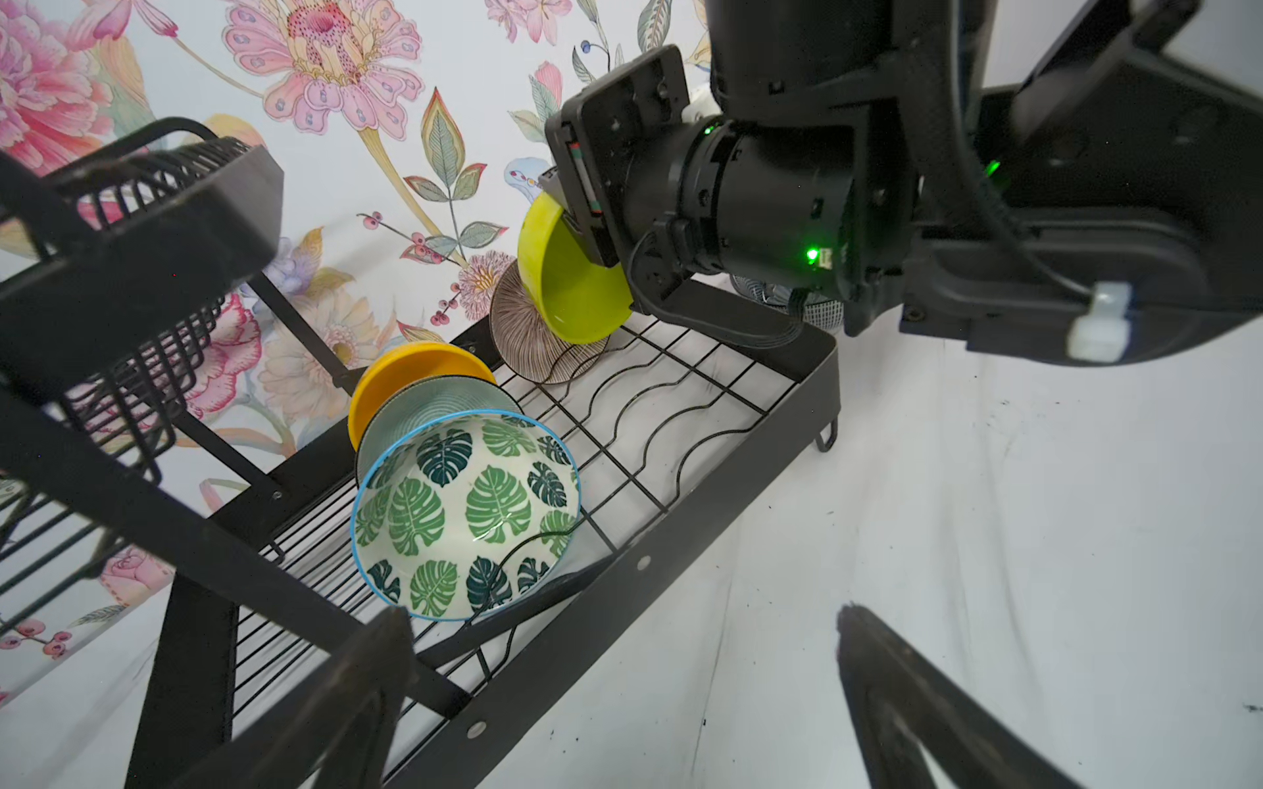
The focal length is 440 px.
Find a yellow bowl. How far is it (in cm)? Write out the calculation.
Position in the image: (581, 294)
Endpoints: (520, 232), (616, 329)
Span in pixels = √((616 − 520)² + (329 − 232)²) = 136 px
True span ≈ 9.3 cm
Depth = focal length × true span / span in pixels = 440 × 9.3 / 136 = 30.1 cm
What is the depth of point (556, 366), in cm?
40.7
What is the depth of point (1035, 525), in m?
0.22
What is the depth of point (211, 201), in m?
0.09
